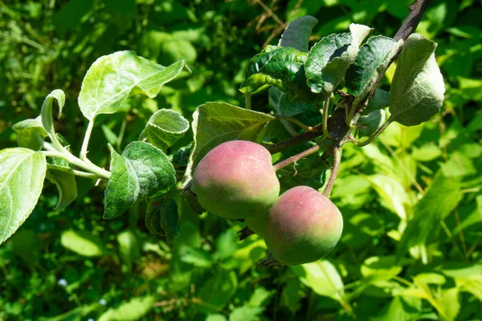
Before I pick it up, is the unripe apple at [236, 180] wider than 8.9 centimeters? no
Which is at a greater distance from the camera, the unripe apple at [236, 180] or the green leaf at [121, 81]? the green leaf
